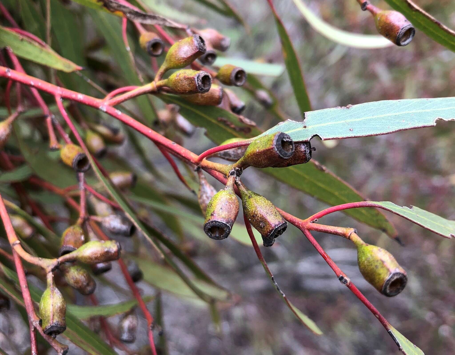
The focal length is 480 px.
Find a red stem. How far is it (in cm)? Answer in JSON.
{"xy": [223, 148], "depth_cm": 9.7}
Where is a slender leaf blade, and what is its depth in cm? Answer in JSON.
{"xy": [103, 308], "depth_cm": 14.2}
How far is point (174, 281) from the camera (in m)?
0.194
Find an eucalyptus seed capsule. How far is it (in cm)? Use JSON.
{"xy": [222, 212], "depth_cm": 8.8}
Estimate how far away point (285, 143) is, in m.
0.088
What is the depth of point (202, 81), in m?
0.106
